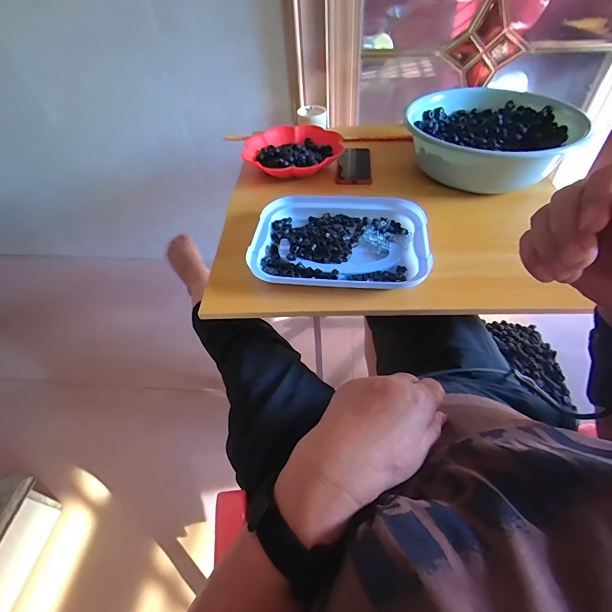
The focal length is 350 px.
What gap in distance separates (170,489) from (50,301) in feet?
3.29

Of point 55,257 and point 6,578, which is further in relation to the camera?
point 55,257

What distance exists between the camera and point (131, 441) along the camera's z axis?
3.037 ft

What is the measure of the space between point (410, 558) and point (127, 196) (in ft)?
4.81

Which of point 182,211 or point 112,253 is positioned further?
point 112,253

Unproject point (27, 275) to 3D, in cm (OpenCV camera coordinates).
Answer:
(-117.1, -13.0, 148.4)

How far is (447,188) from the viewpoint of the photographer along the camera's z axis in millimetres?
653

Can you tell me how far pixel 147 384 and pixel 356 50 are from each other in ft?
3.74

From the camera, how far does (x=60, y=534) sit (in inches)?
30.81

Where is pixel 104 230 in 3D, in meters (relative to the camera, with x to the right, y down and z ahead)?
(-0.821, -0.307, 1.434)

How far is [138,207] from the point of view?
4.455 ft

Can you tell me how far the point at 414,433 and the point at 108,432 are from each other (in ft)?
3.11

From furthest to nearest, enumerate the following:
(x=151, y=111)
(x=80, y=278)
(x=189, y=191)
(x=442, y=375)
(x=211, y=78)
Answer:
(x=80, y=278), (x=189, y=191), (x=151, y=111), (x=211, y=78), (x=442, y=375)

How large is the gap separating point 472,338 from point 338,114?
3.140ft

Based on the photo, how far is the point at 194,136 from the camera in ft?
3.53

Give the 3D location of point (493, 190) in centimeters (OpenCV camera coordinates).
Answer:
(32.4, -19.9, 61.0)

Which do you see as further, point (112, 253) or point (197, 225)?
point (112, 253)

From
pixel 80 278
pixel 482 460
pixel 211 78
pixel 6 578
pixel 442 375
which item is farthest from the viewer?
pixel 80 278

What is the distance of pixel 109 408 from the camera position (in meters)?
0.98

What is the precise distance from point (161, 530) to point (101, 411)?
0.37 meters

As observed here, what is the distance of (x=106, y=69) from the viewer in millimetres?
1012

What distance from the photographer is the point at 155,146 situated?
1165 millimetres

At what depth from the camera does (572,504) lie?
19.6cm
